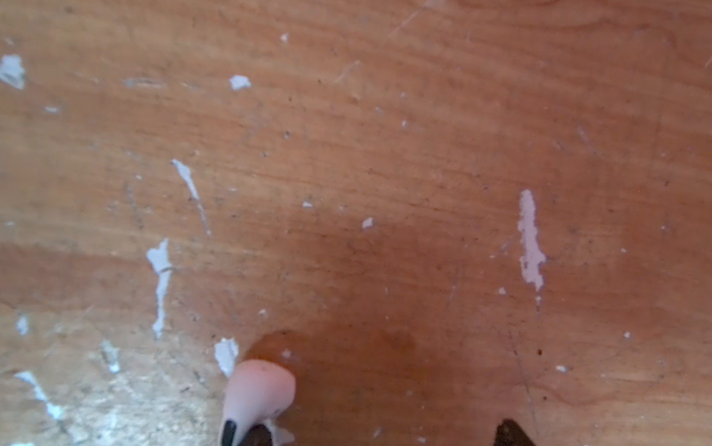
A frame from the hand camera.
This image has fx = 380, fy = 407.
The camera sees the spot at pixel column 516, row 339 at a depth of 11 centimetres.
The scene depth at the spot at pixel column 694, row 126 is 12 centimetres.
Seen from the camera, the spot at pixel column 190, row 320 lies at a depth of 10 centimetres.
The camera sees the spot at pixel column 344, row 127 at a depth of 10 centimetres.
